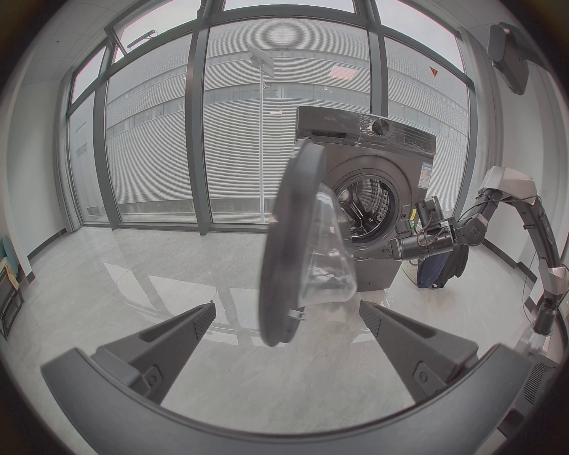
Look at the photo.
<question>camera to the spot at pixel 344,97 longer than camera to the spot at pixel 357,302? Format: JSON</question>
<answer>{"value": true}</answer>
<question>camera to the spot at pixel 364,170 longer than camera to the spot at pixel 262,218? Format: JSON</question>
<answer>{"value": false}</answer>
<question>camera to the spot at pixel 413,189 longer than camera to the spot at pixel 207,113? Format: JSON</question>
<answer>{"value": false}</answer>
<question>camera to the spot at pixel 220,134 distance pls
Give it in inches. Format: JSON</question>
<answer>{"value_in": 43.9}</answer>
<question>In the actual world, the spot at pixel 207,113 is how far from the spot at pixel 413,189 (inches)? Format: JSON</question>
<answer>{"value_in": 59.8}</answer>
